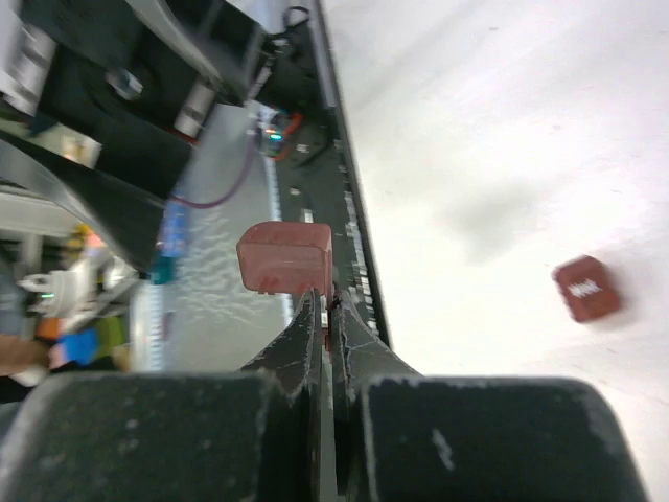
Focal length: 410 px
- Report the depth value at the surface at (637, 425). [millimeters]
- I'd say 249 millimeters.
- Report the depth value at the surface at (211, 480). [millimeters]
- I'd say 30 millimeters.
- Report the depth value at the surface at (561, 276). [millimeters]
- I'd say 271 millimeters.
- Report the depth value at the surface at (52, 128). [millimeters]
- I'd say 227 millimeters.
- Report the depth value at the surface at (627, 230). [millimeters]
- I'd say 267 millimeters.
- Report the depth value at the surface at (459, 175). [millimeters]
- I'd say 359 millimeters.
